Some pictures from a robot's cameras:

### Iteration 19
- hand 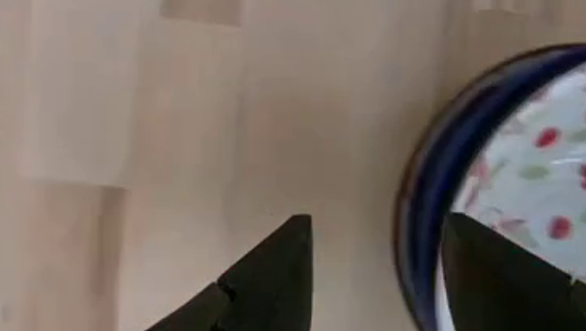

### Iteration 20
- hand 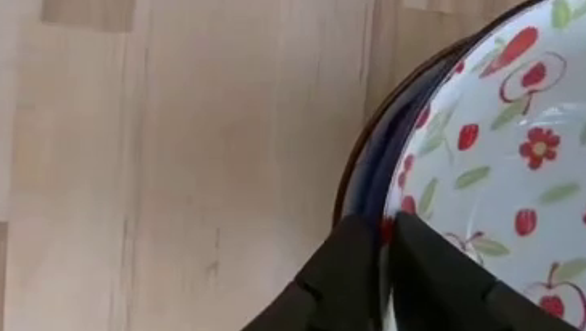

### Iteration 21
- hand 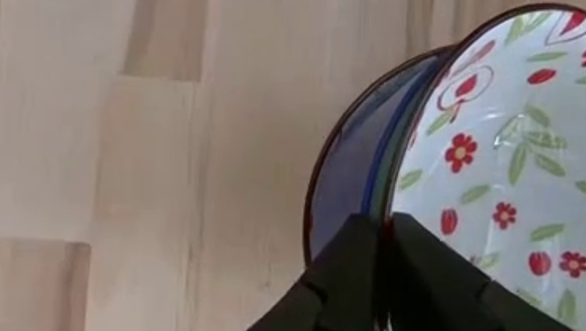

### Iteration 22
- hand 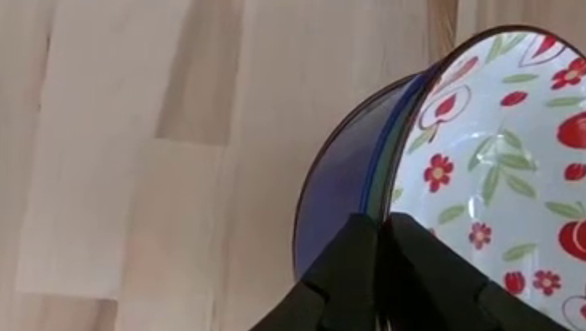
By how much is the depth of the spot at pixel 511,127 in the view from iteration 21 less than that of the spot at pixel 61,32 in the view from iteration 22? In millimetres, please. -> 87 millimeters.
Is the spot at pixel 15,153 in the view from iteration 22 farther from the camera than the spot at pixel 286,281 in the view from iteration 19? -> Yes.
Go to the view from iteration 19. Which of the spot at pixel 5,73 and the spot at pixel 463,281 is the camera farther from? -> The spot at pixel 5,73.
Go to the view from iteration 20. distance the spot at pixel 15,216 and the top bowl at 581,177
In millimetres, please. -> About 185 millimeters.
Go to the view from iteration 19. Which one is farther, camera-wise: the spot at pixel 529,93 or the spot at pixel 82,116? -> The spot at pixel 82,116.
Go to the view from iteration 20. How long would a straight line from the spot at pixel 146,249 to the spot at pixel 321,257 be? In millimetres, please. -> About 124 millimeters.
